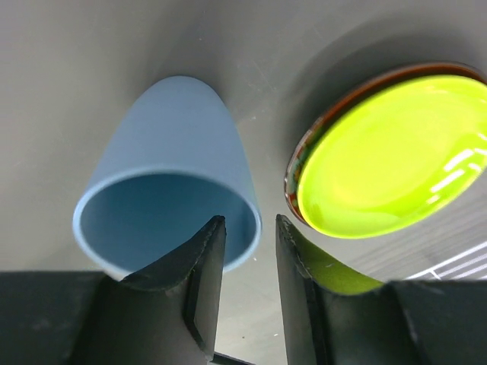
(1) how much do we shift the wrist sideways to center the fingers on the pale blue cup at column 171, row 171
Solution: left 2.7 cm
